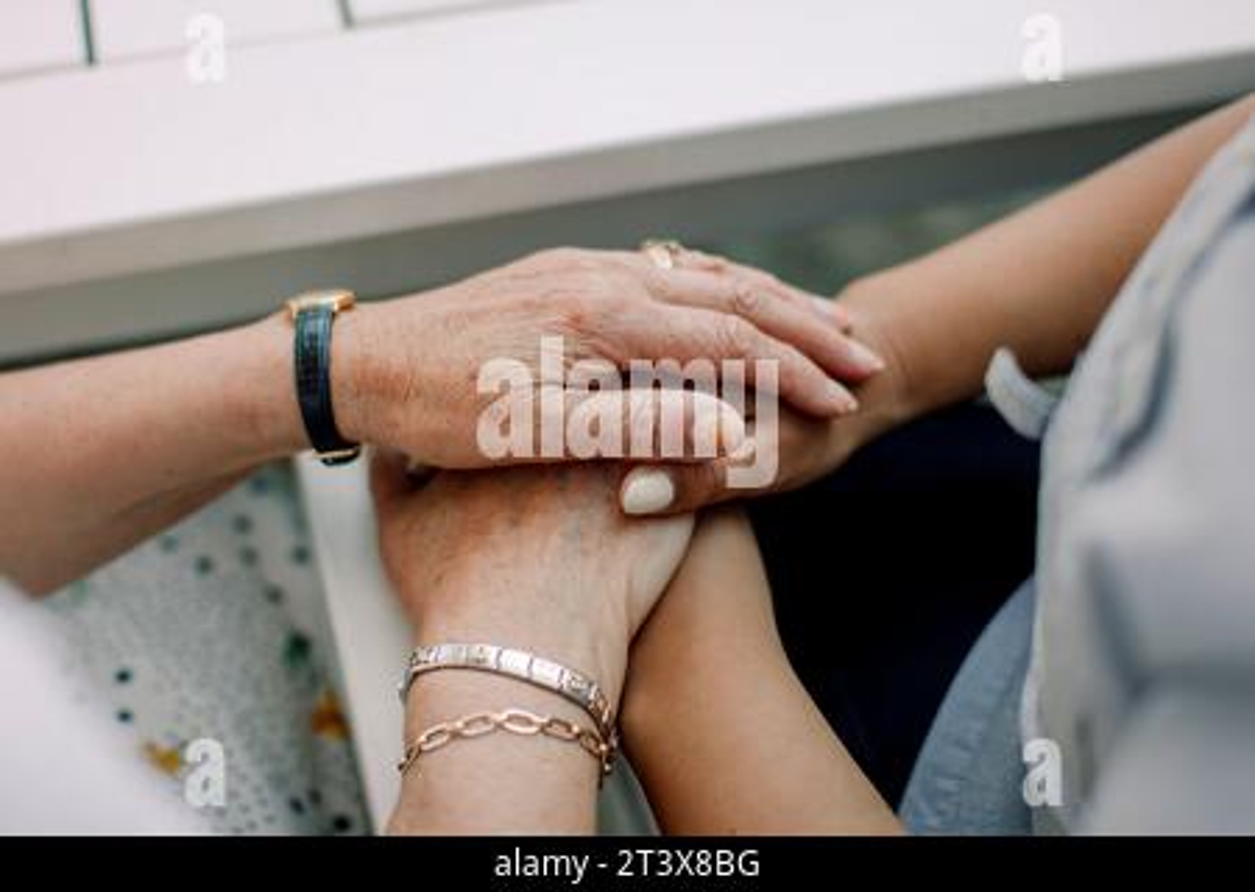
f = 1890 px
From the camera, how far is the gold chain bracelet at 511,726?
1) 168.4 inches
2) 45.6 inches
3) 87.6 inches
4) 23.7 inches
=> 4)
